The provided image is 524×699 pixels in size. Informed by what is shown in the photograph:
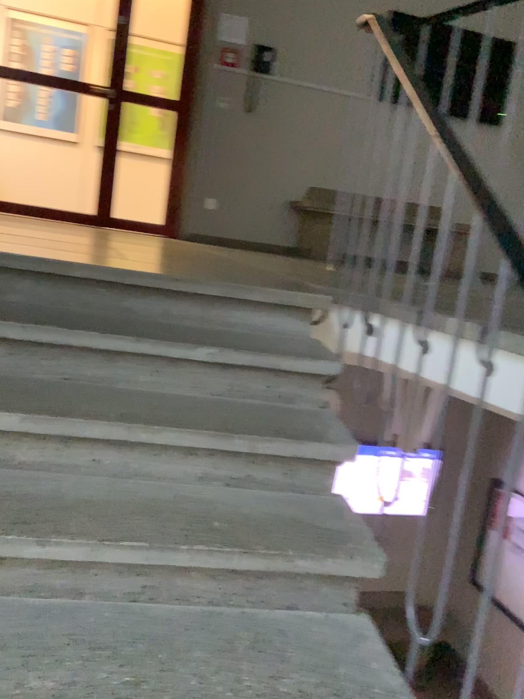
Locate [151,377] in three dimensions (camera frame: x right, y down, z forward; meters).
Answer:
(-0.32, 0.08, 2.01)

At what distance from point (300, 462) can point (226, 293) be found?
72cm

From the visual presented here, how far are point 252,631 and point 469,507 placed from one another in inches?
21.7

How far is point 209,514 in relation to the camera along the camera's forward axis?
165 cm

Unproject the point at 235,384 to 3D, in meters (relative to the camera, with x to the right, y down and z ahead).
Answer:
(-0.08, 0.10, 2.05)

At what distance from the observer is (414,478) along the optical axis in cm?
158

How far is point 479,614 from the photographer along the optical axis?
1133mm

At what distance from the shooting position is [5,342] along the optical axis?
6.47 ft

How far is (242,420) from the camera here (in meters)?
1.89

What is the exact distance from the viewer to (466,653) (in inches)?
49.1

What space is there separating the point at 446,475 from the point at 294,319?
1.12m

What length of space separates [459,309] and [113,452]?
964 mm

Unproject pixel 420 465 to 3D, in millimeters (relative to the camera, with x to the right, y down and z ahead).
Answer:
(362, 265, 1584)

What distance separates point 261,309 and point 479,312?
0.70 metres

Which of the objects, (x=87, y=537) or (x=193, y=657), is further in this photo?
(x=87, y=537)

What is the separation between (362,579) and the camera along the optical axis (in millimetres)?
1514

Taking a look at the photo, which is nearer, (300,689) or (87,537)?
(300,689)

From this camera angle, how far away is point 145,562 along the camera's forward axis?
1.49 metres

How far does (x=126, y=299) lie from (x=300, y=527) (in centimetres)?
98

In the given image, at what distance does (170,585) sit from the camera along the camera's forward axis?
4.99ft
